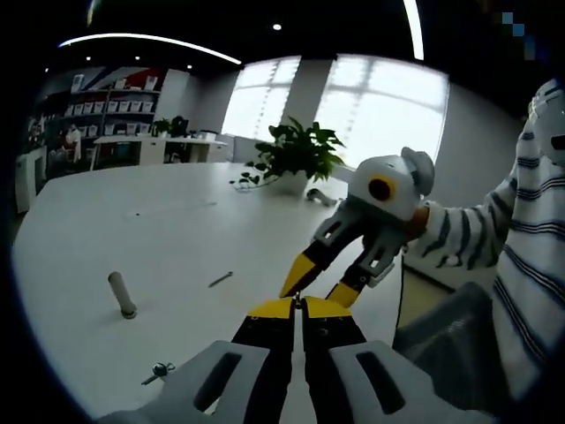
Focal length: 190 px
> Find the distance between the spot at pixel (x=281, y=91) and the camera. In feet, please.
9.2 ft
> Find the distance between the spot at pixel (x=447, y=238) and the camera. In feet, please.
0.7 ft
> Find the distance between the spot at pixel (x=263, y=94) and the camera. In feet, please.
9.8 ft
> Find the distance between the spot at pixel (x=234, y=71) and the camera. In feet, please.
10.9 ft
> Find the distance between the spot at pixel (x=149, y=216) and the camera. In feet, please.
1.2 ft
